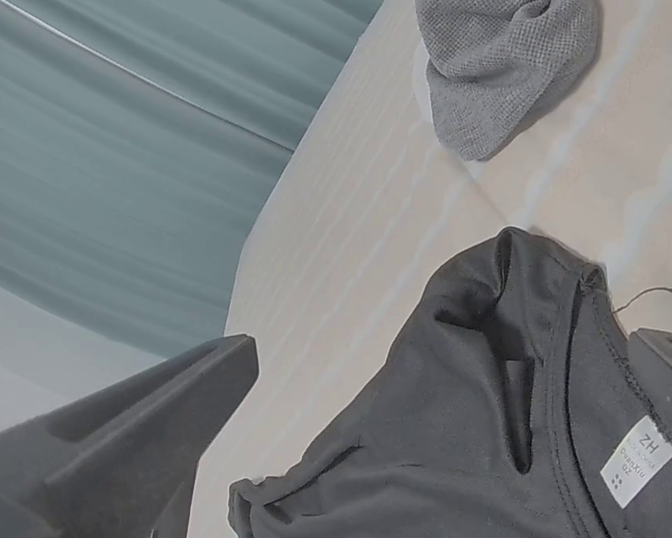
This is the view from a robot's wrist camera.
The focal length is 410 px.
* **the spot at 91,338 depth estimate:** 2.40 m
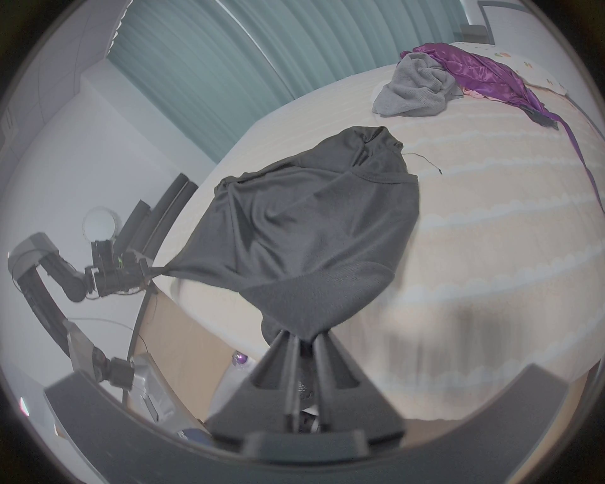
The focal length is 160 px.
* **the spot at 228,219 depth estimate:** 0.36 m
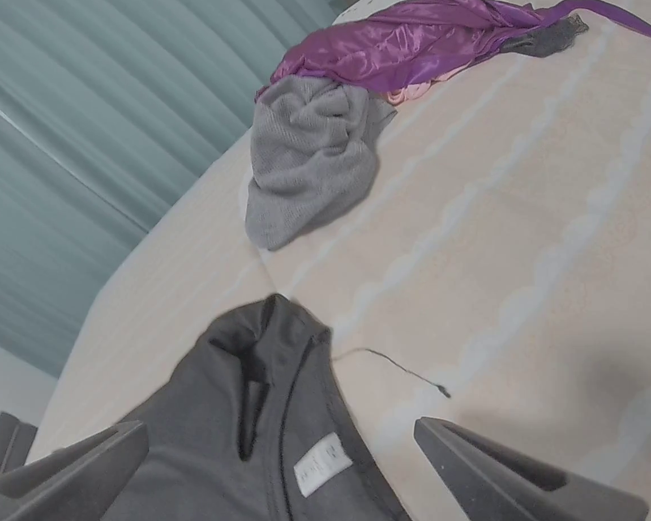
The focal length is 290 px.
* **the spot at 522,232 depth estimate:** 0.16 m
